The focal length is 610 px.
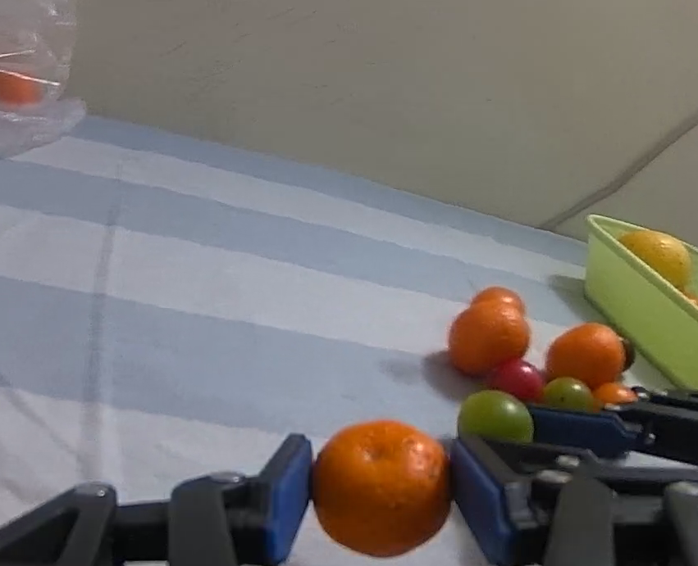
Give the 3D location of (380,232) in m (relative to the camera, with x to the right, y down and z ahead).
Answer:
(0.020, -0.033, 0.401)

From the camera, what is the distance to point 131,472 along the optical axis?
177 mm

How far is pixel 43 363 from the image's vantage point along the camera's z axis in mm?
200

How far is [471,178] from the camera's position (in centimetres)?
52.4

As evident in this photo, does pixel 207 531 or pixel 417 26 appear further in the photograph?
pixel 417 26

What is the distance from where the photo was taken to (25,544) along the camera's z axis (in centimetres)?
7.7

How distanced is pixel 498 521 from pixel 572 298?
34.4cm

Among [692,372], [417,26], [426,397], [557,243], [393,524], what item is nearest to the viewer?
[393,524]

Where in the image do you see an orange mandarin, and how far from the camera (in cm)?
[380, 497], 13.3 cm

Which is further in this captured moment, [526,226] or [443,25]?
[526,226]

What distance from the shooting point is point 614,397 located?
262mm

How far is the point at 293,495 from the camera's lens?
0.407 feet

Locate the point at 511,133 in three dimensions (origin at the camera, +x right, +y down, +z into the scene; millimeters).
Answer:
(139, -131, 507)

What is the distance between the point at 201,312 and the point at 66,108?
8.60 inches

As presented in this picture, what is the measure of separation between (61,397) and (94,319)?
0.05 meters

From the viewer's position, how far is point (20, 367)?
0.638 feet

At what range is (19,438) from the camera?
17.0 centimetres

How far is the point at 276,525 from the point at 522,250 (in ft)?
1.33
